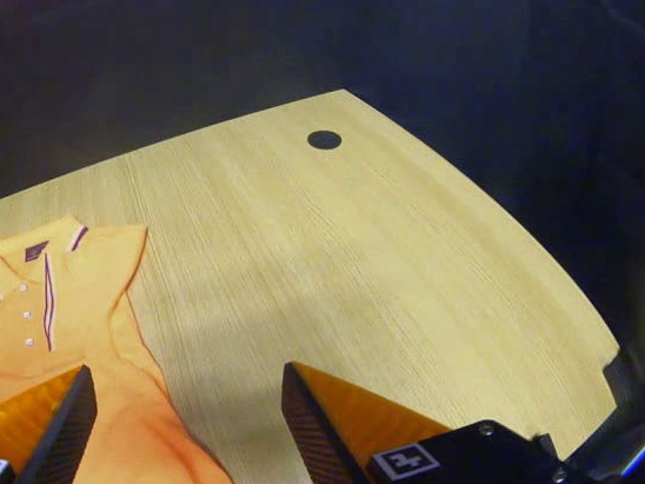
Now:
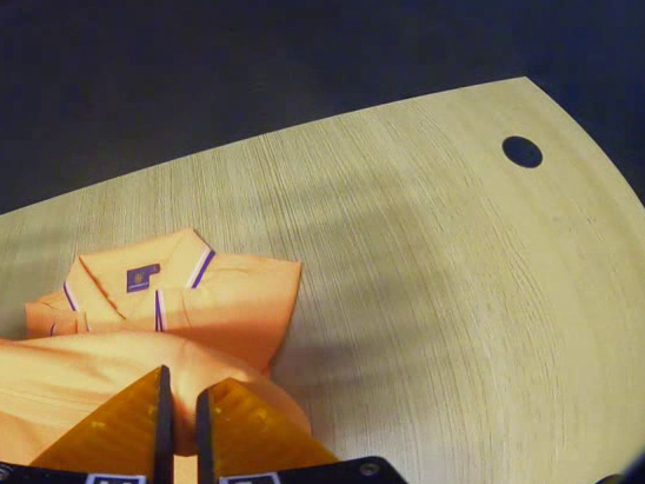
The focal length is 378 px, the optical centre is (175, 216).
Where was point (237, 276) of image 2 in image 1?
[102, 239]
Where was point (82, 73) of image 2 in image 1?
out of view
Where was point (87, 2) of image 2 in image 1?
[4, 56]
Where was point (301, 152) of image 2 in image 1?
[153, 162]
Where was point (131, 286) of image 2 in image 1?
[28, 258]
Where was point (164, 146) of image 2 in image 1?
[52, 164]
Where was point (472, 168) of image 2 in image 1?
[280, 156]
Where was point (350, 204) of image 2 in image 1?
[185, 189]
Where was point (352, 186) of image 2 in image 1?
[188, 179]
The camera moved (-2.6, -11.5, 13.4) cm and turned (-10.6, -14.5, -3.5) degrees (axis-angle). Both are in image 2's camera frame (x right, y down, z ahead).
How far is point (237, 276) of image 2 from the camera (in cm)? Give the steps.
Match in image 1: (102, 239)
Lens distortion: too large to triangulate
Estimated depth ≈ 33.0 cm
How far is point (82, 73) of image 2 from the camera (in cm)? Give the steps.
Match in image 1: out of view, so can't triangulate
Estimated depth ≈ 34.7 cm
